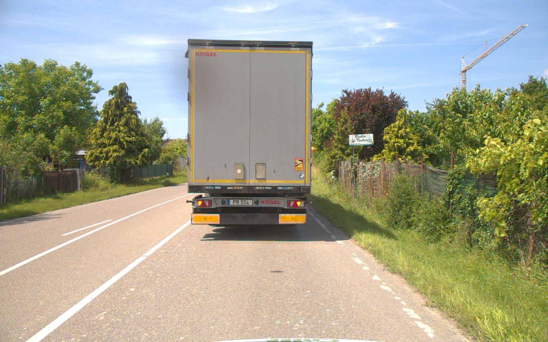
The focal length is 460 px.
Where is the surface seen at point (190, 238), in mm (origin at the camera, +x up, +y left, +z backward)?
(-1407, 1837, -9660)

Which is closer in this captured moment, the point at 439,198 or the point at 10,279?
the point at 10,279

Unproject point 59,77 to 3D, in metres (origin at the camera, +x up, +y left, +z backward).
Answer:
(8.84, 22.36, -47.11)

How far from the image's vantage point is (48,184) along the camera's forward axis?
24811 mm

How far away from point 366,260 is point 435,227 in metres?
2.75

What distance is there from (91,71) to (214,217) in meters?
47.4

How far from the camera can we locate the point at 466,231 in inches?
338

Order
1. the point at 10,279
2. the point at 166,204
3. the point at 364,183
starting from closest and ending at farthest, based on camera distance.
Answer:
the point at 10,279 < the point at 364,183 < the point at 166,204

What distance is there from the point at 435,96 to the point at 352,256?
3154 cm

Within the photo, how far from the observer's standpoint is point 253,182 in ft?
30.6

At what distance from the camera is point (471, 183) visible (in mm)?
8775

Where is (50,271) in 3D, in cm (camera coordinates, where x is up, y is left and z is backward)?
(-144, 333, -674)

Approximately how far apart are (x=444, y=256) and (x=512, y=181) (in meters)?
1.94

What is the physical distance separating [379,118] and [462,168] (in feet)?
85.0

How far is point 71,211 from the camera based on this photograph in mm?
17413

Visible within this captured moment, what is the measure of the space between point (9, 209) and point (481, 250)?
17.8 m

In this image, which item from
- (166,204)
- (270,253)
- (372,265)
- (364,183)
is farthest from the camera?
(166,204)

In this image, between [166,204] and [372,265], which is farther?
[166,204]

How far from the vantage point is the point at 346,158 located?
78.7 feet

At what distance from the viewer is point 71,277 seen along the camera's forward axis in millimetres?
6342

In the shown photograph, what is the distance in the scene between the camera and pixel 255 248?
349 inches

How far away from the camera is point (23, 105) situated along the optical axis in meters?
47.0

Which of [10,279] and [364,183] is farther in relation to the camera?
[364,183]
